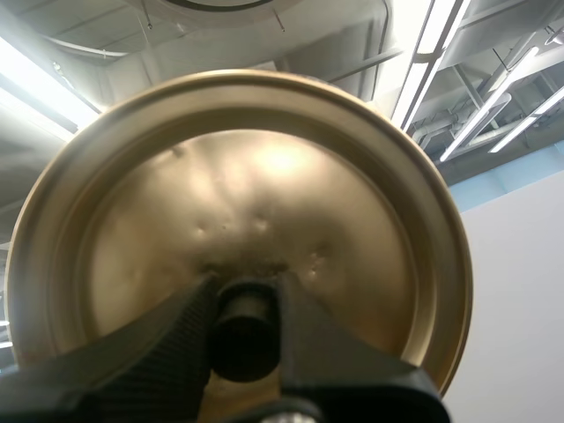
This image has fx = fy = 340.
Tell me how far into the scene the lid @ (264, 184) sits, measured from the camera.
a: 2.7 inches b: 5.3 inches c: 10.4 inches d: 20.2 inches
b
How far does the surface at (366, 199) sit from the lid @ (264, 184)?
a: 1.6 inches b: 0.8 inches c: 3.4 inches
a
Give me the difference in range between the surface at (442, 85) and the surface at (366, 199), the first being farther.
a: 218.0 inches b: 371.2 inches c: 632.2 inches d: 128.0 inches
d
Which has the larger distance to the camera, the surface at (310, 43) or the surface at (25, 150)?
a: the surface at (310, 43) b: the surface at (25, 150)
b
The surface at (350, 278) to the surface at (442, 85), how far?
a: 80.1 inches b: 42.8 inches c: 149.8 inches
c
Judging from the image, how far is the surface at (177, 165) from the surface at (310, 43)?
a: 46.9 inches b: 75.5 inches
b
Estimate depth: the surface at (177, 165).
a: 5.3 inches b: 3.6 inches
a
